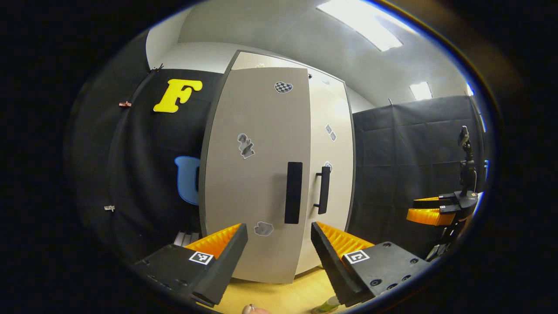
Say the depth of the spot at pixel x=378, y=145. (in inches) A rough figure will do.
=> 45 inches
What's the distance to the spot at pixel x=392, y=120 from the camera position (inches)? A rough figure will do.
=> 40 inches
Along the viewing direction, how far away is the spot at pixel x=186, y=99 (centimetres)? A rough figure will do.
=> 64 centimetres
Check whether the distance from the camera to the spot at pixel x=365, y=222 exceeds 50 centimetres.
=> yep
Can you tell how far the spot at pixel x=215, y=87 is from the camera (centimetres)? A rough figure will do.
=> 73 centimetres
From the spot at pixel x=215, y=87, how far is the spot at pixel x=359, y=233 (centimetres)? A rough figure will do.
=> 188 centimetres
